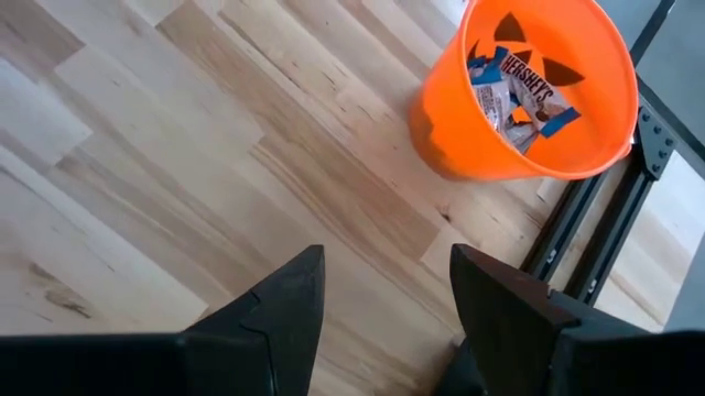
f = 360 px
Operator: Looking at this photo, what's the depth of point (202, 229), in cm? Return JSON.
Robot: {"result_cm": 26.8}
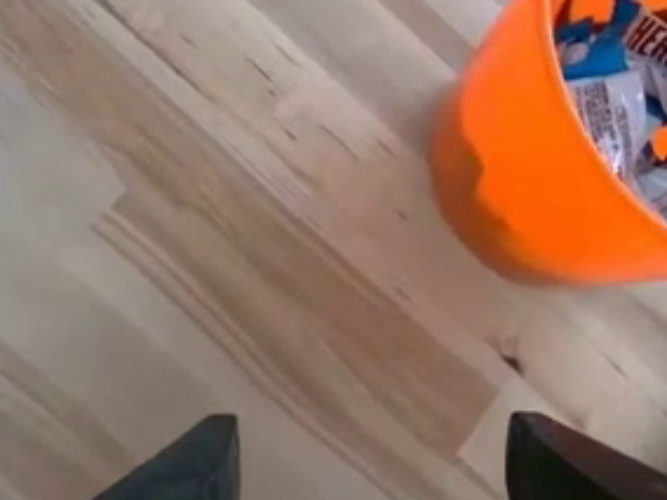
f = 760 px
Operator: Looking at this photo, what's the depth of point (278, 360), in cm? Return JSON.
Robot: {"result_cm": 29.7}
